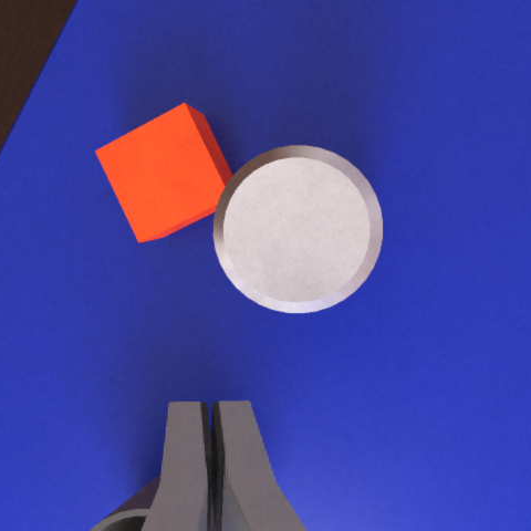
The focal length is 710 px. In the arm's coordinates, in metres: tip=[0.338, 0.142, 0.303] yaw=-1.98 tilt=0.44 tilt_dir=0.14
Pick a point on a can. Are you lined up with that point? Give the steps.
Can: pixel (298, 229)
Going straight down, the gripper lands at: (281, 300)
Error right in the picture ≈ 0.015 m
Error up in the picture ≈ 0.041 m
Picture right, in the arm's axes = (cos(yaw), sin(yaw)) = (cos(-1.98), sin(-1.98)) = (-0.398, -0.917)
Picture up, in the arm's axes = (-sin(yaw), cos(yaw)) = (0.917, -0.398)
Move = error right × picture right + error up × picture up = 0.015 × (-0.398, -0.917) + 0.041 × (0.917, -0.398) = (0.032, -0.030) m
New position = tip + move = (0.338, 0.142) + (0.032, -0.030) = (0.370, 0.112) m
Length of the move = √(0.032² + (-0.030)²) = 0.044 m
Lined up (within 0.02 m)? 0.044 ≥ 0.02, so no
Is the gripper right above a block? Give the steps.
Block: pixel (166, 173)
Going straight down, the gripper lands at: (281, 300)
Error right in the picture ≈ -0.048 m
Error up in the picture ≈ 0.062 m
Picture right, in the arm's axes = (cos(yaw), sin(yaw)) = (cos(-1.98), sin(-1.98)) = (-0.398, -0.917)
Picture up, in the arm's axes = (-sin(yaw), cos(yaw)) = (0.917, -0.398)
Move = error right × picture right + error up × picture up = -0.048 × (-0.398, -0.917) + 0.062 × (0.917, -0.398) = (0.076, 0.019) m
New position = tip + move = (0.338, 0.142) + (0.076, 0.019) = (0.414, 0.161) m
Length of the move = √(0.076² + 0.019²) = 0.078 m
Lined up (within 0.02 m)? 0.078 ≥ 0.02, so no
